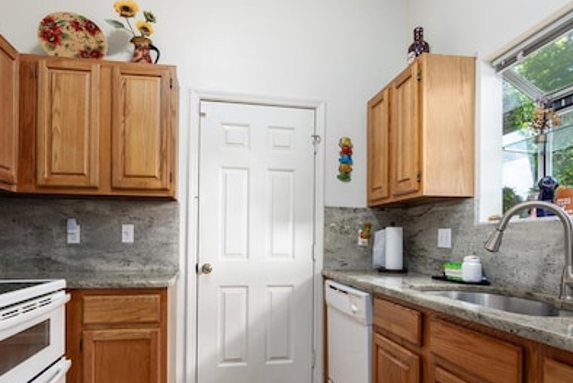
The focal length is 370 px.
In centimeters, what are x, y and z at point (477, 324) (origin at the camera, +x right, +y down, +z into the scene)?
(59, 41, 113)

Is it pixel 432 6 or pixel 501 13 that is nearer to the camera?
pixel 501 13

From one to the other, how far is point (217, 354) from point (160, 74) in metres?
1.83

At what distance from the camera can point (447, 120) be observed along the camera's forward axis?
7.11 ft

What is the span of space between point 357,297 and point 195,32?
208 centimetres

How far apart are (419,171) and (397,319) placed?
2.95 ft

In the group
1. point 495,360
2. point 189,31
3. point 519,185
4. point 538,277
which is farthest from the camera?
point 189,31

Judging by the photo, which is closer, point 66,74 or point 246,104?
point 66,74

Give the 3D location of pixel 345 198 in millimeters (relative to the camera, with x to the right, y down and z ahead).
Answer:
(430, 71, 2792)

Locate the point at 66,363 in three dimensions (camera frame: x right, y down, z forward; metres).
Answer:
(-1.00, 0.78, 1.55)

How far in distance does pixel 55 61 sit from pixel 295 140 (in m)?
1.54

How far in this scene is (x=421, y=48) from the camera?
242 centimetres

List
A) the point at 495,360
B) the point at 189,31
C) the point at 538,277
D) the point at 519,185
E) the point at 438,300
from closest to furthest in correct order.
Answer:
1. the point at 495,360
2. the point at 438,300
3. the point at 538,277
4. the point at 519,185
5. the point at 189,31

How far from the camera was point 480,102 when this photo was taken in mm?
2196

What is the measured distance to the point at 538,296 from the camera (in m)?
1.56

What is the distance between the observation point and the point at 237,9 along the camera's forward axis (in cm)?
279

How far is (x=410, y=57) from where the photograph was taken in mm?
2465

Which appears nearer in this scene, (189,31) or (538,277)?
(538,277)

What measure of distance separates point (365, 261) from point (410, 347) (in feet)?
4.23

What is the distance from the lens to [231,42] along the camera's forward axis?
2.75 m

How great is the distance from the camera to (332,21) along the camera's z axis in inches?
116

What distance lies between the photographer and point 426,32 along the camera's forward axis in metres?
2.80

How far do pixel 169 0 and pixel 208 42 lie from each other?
1.23 feet
